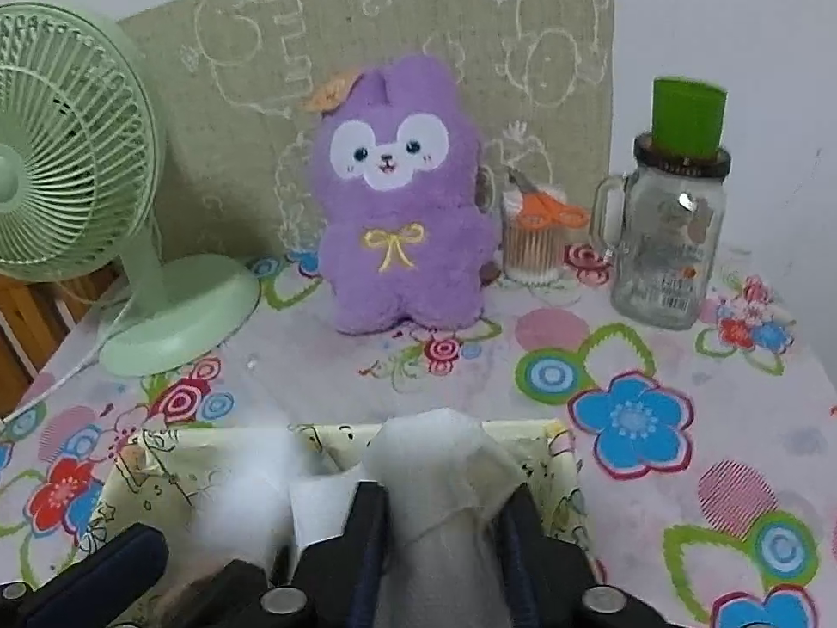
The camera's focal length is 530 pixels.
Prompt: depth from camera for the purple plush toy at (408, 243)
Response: 37.8 cm

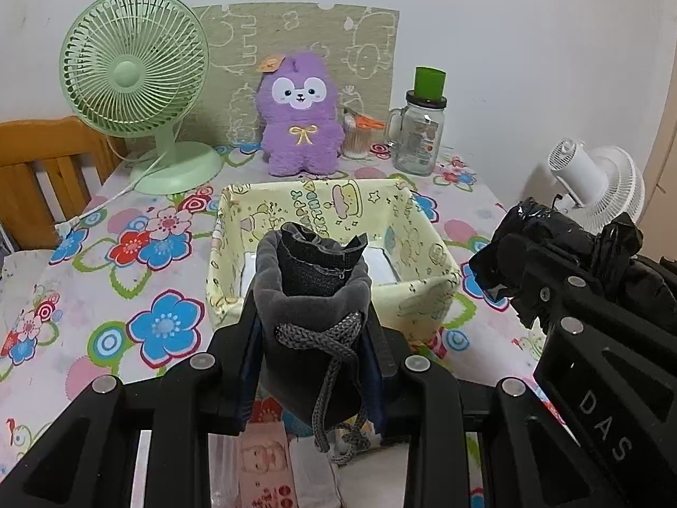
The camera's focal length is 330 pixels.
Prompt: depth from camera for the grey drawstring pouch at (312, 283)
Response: 11.1 cm

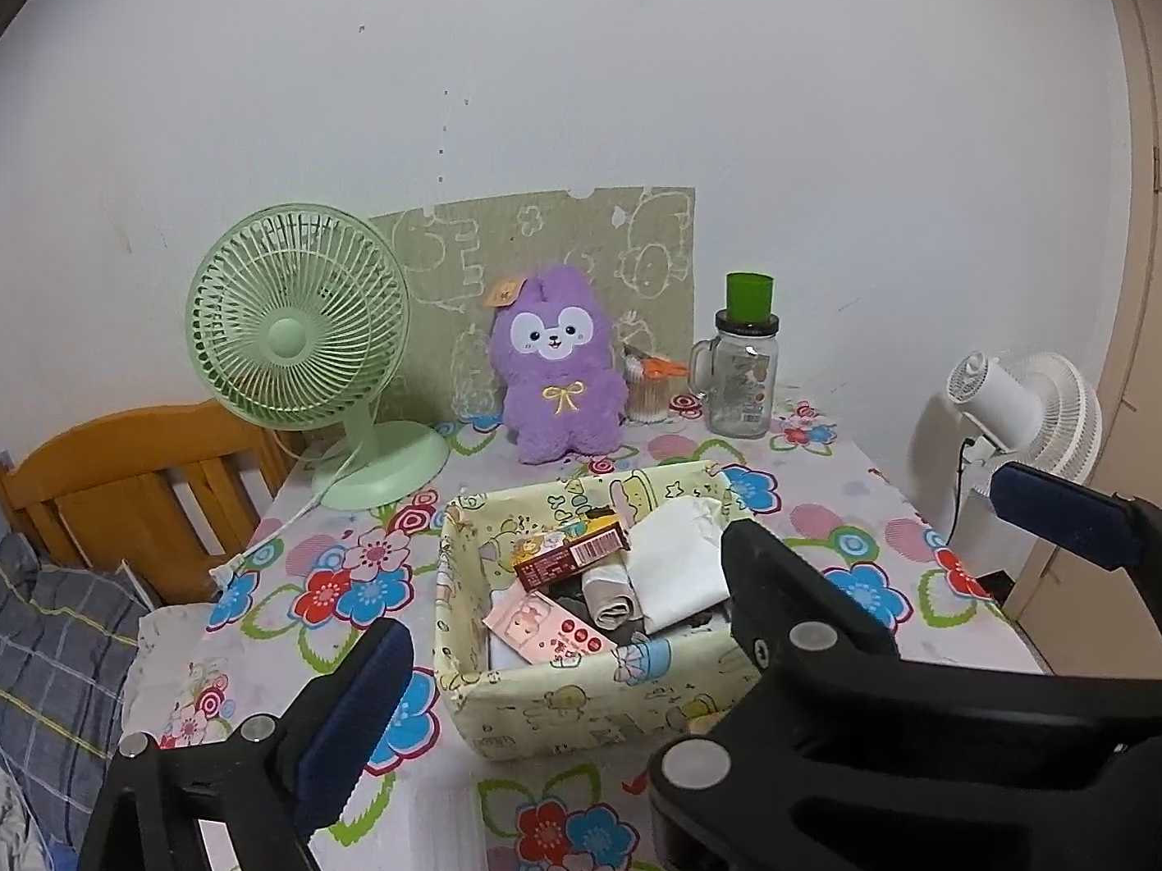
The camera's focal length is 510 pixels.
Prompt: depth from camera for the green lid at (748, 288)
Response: 49.7 cm

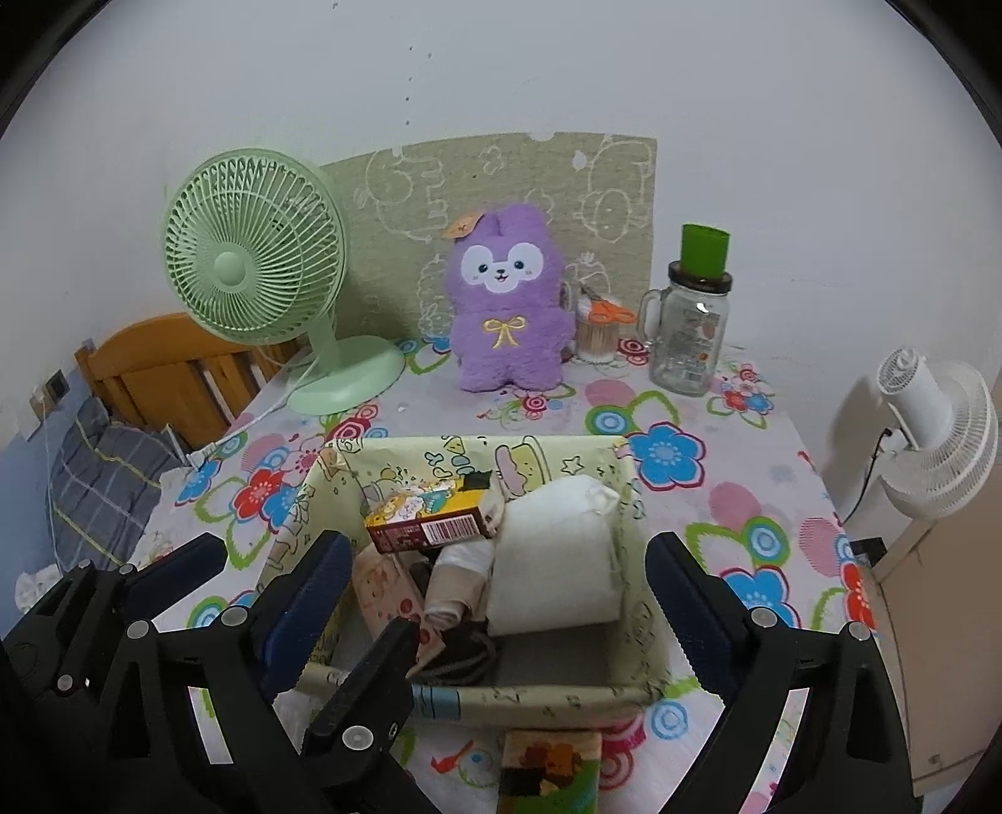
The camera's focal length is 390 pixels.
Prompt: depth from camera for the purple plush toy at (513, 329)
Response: 40.0 cm

